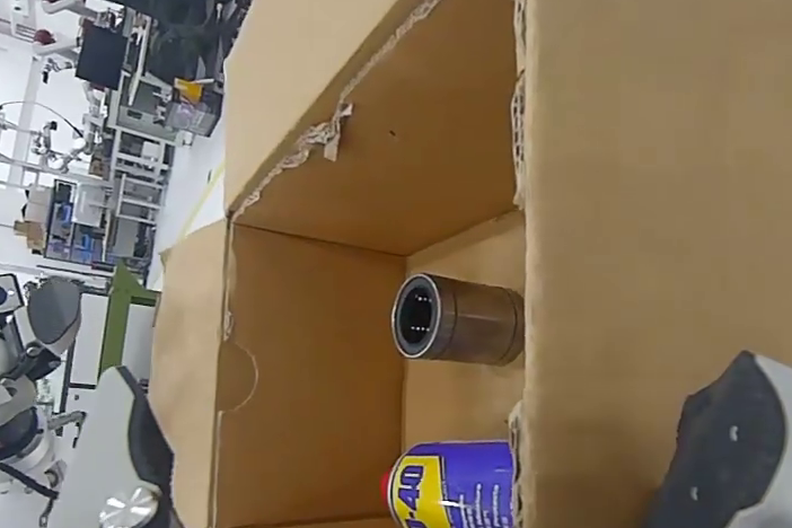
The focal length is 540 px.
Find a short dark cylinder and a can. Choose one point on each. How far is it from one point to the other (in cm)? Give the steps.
Short dark cylinder: at (452, 319), depth ≈ 31.8 cm
Can: at (447, 493), depth ≈ 30.0 cm
Gap across the image ≈ 9.7 cm
Depth gap = 31.8 - 30.0 = 1.8 cm
Distance = sqrt(gap across the image^2 + depth gap^2) = sqrt(9.7^2 + 1.8^2) = 9.9 cm
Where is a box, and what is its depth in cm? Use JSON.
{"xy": [482, 76], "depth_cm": 22.5}
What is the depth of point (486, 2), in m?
0.183
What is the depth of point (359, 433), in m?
0.444
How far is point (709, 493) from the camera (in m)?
0.079
